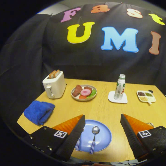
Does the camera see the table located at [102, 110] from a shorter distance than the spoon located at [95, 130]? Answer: no
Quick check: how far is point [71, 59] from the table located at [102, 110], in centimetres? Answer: 65.0cm
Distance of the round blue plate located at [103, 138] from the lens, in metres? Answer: 0.232m
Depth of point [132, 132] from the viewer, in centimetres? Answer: 6.0cm
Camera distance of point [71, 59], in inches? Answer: 30.6in
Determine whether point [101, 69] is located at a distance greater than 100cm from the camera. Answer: no
